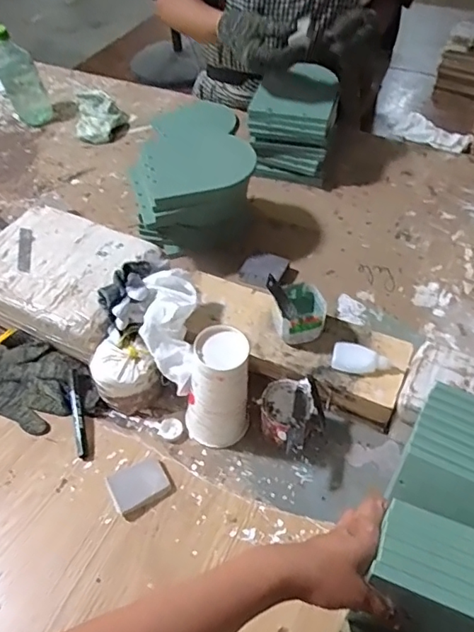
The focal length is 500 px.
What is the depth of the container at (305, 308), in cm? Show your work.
Edge pixels: (299, 282), (299, 345)
Real size ≈ 8.3 cm
Size in the image = 345 - 282 = 63 px
Distance from the camera = focal length · real size / size in the image = 500 · 8.3 / 63 = 65.9 cm
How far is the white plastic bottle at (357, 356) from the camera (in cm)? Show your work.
Edge pixels: (331, 355), (391, 364)
Real size ≈ 7.8 cm
Size in the image = √((391 - 331)² + (364 - 355)²) = 61 px
Distance from the camera = focal length · real size / size in the image = 500 · 7.8 / 61 = 63.9 cm
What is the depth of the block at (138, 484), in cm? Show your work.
Edge pixels: (111, 498), (165, 472)
Real size ≈ 7.3 cm
Size in the image = √((165 - 111)² + (498 - 472)²) = 60 px
Distance from the camera = focal length · real size / size in the image = 500 · 7.3 / 60 = 60.8 cm
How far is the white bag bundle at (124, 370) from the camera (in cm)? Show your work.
Edge pixels: (103, 339), (147, 407)
Real size ≈ 10.8 cm
Size in the image = √((147 - 103)² + (407 - 339)²) = 81 px
Distance from the camera = focal length · real size / size in the image = 500 · 10.8 / 81 = 66.7 cm
